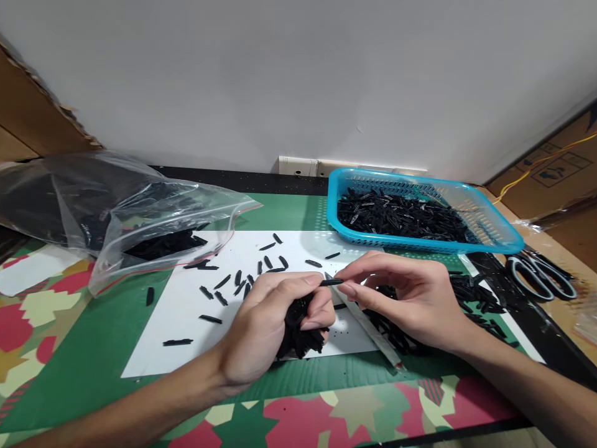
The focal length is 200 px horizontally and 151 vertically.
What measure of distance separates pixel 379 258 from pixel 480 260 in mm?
280

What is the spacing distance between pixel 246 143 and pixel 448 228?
0.427 meters

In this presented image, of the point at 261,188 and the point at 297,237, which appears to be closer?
the point at 297,237

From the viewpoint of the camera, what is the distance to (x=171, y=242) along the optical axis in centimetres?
27.8

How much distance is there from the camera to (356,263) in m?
0.173

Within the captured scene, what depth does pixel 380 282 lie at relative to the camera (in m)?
0.213

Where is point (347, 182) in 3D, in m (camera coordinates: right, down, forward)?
(0.099, -0.110, 0.387)

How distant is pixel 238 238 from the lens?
0.313 meters

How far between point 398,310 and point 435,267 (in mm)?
57

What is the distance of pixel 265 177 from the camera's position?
0.449 metres

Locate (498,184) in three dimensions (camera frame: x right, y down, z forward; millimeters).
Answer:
(501, -132, 443)

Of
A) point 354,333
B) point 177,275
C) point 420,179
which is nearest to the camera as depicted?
point 354,333

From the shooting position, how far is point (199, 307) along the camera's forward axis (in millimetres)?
239

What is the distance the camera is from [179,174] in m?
0.432

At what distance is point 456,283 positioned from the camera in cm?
26.5

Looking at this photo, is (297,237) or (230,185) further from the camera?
(230,185)

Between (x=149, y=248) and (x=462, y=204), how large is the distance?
0.529 m

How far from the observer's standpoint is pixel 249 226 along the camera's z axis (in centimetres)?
33.7

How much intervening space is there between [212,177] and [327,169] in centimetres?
24.3

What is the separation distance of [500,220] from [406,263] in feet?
0.915

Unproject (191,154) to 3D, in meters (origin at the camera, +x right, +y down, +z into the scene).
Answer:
(-0.206, -0.182, 0.414)

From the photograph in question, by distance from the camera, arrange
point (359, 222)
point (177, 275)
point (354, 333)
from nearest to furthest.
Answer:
point (354, 333)
point (177, 275)
point (359, 222)
